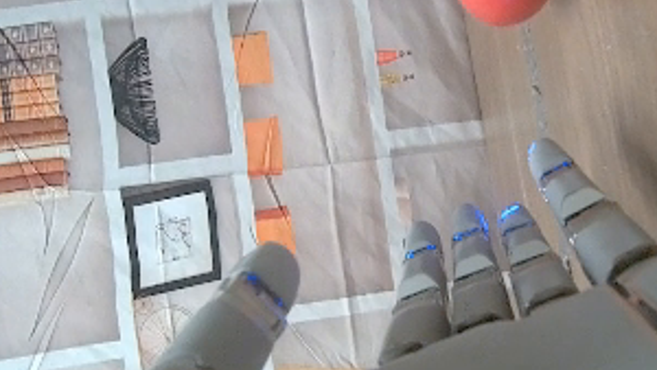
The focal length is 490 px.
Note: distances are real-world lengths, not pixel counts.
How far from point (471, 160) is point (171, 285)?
35.0 cm

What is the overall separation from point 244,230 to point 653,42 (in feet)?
1.591

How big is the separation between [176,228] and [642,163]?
513 millimetres

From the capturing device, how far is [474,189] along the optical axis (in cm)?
54.1

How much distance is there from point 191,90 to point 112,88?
0.275 feet

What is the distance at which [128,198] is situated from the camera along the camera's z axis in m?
0.609

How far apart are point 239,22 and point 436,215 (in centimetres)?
29.9

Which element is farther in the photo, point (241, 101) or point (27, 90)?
point (27, 90)

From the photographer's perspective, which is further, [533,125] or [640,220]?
[533,125]

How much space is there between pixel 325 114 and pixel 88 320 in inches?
12.61

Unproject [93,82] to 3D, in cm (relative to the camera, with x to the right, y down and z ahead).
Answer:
(-24.2, -10.1, 63.1)

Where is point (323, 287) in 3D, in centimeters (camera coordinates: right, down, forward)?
(0.0, 10.5, 56.0)

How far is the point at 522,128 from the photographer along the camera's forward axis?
0.355 metres

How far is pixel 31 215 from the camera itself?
62.7 cm

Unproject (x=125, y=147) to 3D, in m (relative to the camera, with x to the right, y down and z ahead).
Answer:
(-0.207, -0.035, 0.616)

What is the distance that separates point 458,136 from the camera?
54.9 cm

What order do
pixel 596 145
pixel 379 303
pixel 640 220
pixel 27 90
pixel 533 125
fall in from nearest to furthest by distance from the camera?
pixel 640 220, pixel 596 145, pixel 533 125, pixel 379 303, pixel 27 90

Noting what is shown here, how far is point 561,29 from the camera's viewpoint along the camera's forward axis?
0.234 m

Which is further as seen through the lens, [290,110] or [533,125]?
[290,110]

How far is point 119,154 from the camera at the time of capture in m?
0.616

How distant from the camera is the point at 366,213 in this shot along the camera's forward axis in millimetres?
559

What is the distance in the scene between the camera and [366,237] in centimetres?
55.7

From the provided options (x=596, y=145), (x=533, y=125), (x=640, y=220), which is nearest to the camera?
(x=640, y=220)
